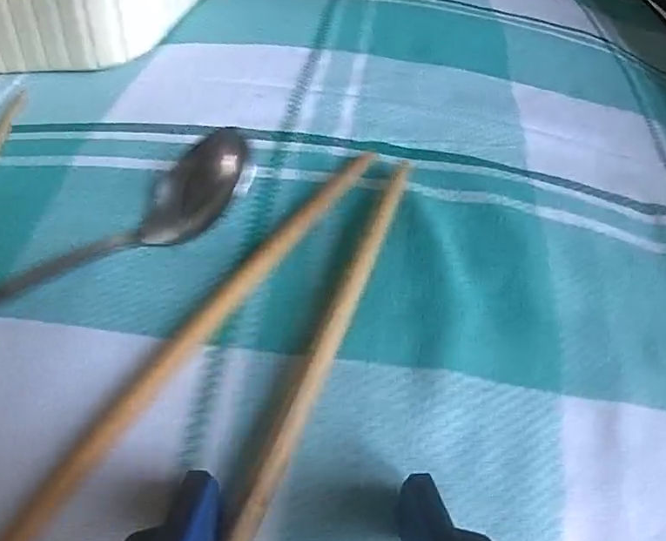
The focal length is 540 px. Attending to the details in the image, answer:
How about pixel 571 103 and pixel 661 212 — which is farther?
pixel 571 103

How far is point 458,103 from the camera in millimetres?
229

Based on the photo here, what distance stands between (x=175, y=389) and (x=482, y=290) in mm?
96

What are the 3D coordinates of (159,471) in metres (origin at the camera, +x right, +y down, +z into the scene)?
(-0.043, 0.049, 0.120)

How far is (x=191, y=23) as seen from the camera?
10.55 inches

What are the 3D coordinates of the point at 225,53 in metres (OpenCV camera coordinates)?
(-0.051, -0.108, 0.245)

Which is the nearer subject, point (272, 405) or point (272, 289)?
point (272, 405)

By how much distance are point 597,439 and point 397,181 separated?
10.9 centimetres

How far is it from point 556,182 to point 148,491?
0.18 meters

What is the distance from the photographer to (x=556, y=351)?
0.492ft

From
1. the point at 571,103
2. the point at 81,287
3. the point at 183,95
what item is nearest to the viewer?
the point at 81,287

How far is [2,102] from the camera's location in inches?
8.62

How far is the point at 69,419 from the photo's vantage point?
12.6cm

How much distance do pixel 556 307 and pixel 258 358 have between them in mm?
94

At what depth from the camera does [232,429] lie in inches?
5.07

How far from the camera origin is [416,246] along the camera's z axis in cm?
17.1

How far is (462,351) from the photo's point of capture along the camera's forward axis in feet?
0.48

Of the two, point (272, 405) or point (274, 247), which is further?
point (274, 247)

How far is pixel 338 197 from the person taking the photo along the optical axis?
0.599 feet

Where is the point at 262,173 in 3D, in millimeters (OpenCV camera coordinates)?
(-25, -35, 189)

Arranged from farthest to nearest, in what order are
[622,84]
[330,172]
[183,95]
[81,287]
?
[622,84], [183,95], [330,172], [81,287]

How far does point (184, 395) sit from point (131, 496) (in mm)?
30

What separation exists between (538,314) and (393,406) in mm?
57
